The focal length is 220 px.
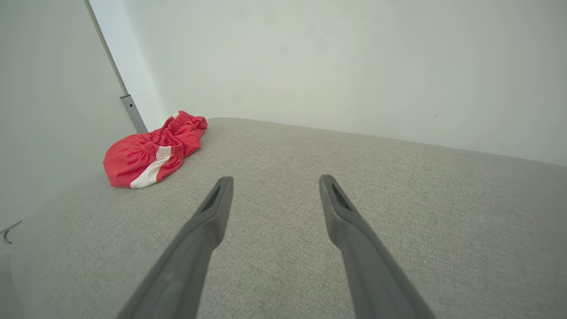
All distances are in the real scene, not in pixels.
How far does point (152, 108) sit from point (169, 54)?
0.329m

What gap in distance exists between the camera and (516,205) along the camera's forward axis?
200 mm

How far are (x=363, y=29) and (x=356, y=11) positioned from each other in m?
0.039

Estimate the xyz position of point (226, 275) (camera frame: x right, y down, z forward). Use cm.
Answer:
(-5.1, 8.9, 19.3)

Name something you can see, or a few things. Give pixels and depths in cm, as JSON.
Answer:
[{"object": "garment", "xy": [151, 157], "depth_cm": 33.7}]

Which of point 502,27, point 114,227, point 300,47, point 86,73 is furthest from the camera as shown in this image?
point 86,73

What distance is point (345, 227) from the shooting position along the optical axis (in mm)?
80

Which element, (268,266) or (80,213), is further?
(80,213)

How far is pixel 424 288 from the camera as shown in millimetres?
155

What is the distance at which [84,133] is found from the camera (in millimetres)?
864

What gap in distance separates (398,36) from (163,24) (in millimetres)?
810

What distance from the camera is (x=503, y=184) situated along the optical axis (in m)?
0.229

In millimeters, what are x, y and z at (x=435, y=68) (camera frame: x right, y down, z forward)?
(308, -216, 428)

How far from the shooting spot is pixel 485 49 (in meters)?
0.373

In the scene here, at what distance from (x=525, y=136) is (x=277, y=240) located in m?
0.529

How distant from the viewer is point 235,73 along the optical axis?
0.712m

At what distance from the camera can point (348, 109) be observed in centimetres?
56.7

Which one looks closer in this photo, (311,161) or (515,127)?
(311,161)
